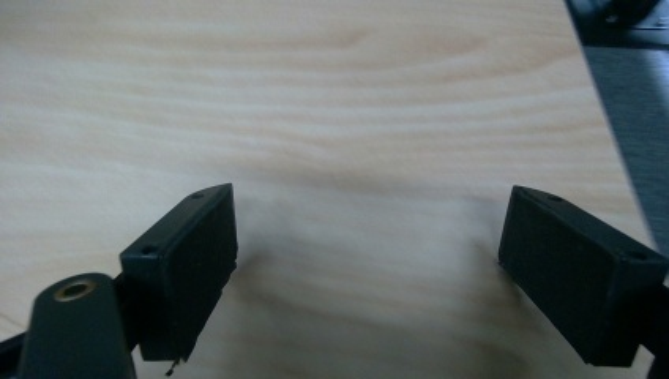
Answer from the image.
1. Quick one: depth of pixel (x=428, y=345)?
(A) 4.0 in
(B) 8.0 in
(C) 2.0 in
(D) 15.7 in
(A)
2. Find the depth of pixel (x=78, y=176).
(A) 4.8 in
(B) 2.6 in
(A)
3. Between pixel (x=494, y=275) and pixel (x=513, y=213), what's closest to the camera?
(A) pixel (x=513, y=213)
(B) pixel (x=494, y=275)
(A)
4. How far back from the lens is pixel (x=336, y=308)?
(A) 4.2 in
(B) 2.4 in
(A)
5. Checking: how far is pixel (x=494, y=275) from pixel (x=545, y=349)? Report lengths in inches.
1.0 in
6. Tell me if pixel (x=433, y=242) is beyond 3 in from the camera.
(A) No
(B) Yes
(B)
